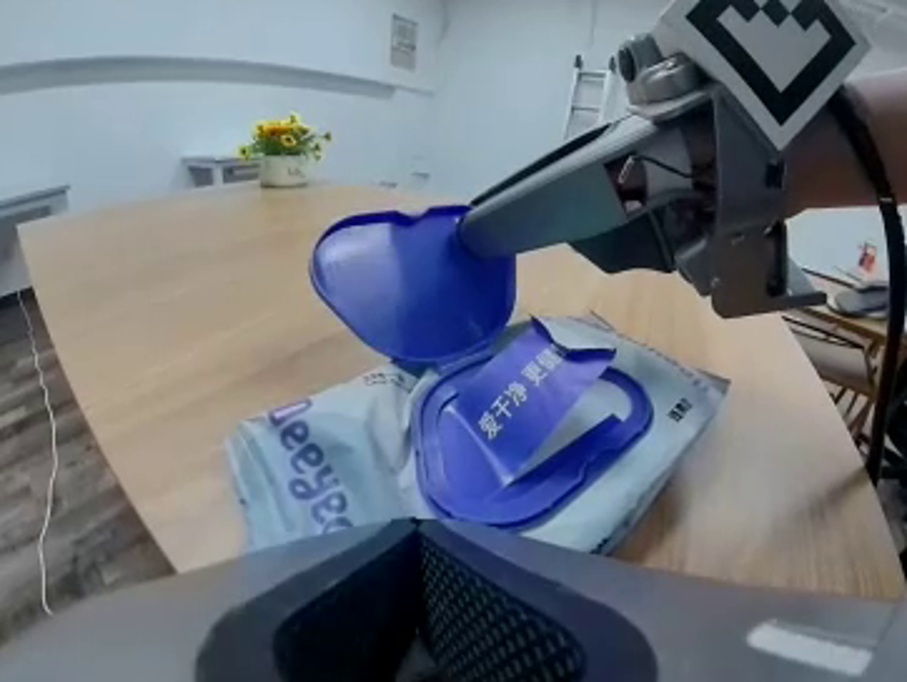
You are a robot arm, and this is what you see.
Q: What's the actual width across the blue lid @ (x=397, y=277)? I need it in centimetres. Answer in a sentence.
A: A gripper closing on the blue lid @ (x=397, y=277) needs an opening of about 9.5 centimetres.
